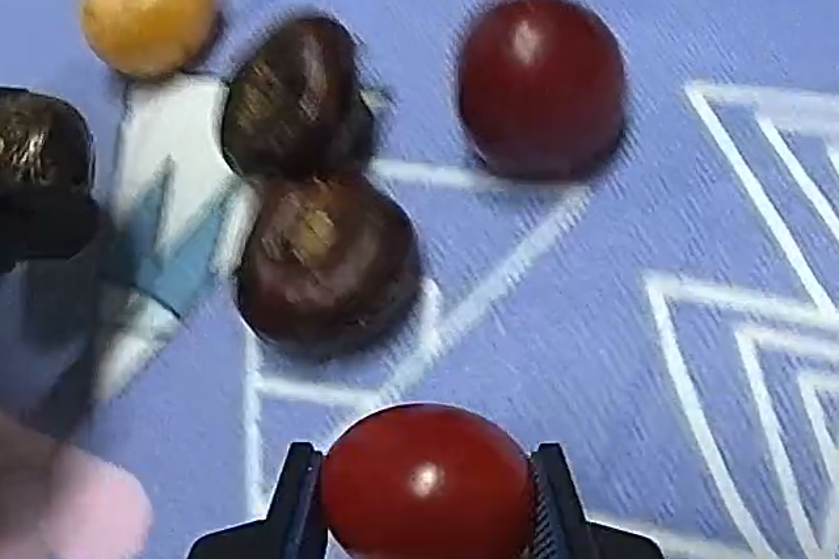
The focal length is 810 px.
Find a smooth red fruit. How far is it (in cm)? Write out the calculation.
Pixel: (426, 492)
Edges: (320, 497), (532, 497)
Apparent size = 532 − 320 = 212 px
Actual size ≈ 2.9 cm
Distance = focal length × actual size / apparent size = 810 × 2.9 / 212 = 11.1 cm
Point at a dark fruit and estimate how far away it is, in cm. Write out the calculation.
Pixel: (332, 267)
Edges: (237, 266), (420, 266)
Apparent size = 420 − 237 = 183 px
Actual size ≈ 3.9 cm
Distance = focal length × actual size / apparent size = 810 × 3.9 / 183 = 17.3 cm
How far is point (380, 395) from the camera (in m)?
0.168
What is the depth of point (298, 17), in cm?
18.3
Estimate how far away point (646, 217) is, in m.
0.170
